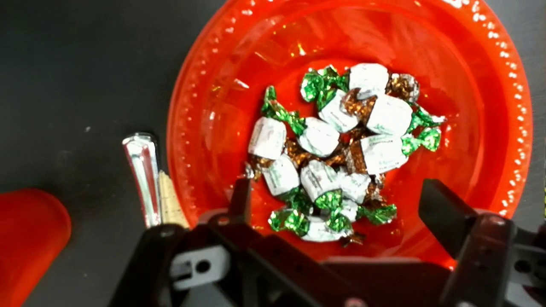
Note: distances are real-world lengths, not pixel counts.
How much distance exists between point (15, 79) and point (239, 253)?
0.573ft

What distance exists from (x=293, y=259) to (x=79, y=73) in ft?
0.550

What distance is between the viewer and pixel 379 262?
3.79 inches

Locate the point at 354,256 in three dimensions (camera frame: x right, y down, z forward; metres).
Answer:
(0.047, 0.061, 0.185)

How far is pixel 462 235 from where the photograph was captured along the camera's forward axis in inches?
4.91

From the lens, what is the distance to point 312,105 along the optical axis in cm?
18.3

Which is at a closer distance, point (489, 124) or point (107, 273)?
point (489, 124)

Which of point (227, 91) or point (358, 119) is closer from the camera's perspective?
point (227, 91)

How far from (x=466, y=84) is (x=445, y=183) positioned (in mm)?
58

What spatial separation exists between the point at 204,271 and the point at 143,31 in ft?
0.460

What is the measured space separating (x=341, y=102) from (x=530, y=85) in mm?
139

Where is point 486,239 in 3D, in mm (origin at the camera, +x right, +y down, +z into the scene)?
(65, 27, 97)

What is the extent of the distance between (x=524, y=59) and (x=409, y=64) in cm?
9.2

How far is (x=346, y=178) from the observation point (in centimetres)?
18.5

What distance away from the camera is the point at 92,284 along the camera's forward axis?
0.202 metres

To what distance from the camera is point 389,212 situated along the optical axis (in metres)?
0.190

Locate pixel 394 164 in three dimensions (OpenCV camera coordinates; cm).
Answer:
(6.9, 0.6, 18.2)

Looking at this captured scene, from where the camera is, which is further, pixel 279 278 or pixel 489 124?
pixel 489 124

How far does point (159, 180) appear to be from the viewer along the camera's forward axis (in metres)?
0.186

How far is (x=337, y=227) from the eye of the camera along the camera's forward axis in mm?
183

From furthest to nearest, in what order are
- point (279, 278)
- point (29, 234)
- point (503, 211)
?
point (503, 211) > point (29, 234) > point (279, 278)

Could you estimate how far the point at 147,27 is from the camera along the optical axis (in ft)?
0.589

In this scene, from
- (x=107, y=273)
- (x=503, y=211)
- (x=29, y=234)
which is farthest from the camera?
(x=107, y=273)
